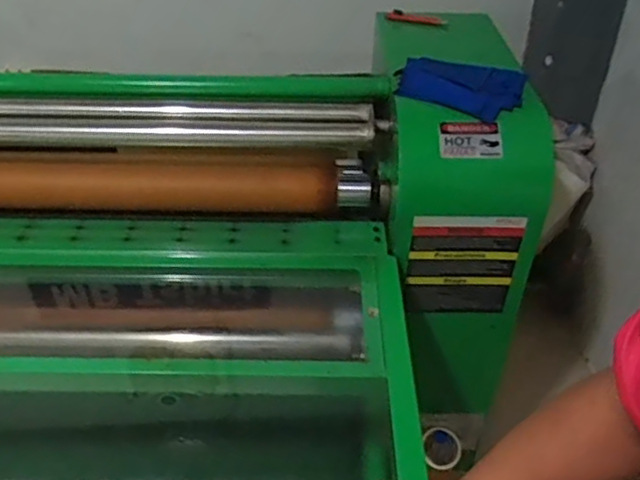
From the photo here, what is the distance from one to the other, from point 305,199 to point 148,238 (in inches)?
12.12

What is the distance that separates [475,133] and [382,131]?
178 mm

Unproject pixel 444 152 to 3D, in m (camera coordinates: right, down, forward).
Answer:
(0.215, -0.151, 1.104)

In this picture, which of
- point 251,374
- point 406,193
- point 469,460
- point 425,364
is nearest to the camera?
point 251,374

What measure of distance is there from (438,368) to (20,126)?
0.980 m

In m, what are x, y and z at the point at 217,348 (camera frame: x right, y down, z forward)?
(-0.201, 0.212, 1.255)

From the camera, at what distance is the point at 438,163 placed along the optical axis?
1101mm

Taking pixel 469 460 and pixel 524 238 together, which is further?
pixel 469 460

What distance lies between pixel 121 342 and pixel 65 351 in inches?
4.38

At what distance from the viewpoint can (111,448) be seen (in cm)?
187.4

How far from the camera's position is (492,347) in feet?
4.425

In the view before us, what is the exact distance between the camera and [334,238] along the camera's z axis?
124.2 cm

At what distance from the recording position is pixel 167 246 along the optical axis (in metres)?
1.204

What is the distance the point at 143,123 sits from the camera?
47.82 inches

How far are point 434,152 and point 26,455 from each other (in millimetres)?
1553

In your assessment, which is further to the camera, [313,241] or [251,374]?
[313,241]

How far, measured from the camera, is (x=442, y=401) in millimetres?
1449

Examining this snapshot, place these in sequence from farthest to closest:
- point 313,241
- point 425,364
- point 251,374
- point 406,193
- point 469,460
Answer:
point 469,460, point 425,364, point 313,241, point 406,193, point 251,374

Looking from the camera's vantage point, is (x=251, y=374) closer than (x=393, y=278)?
Yes

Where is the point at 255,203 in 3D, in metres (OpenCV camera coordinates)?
(-0.130, -0.073, 1.283)

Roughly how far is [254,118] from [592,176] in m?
1.216

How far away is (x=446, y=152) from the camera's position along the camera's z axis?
1105mm

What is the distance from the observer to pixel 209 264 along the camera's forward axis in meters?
1.202
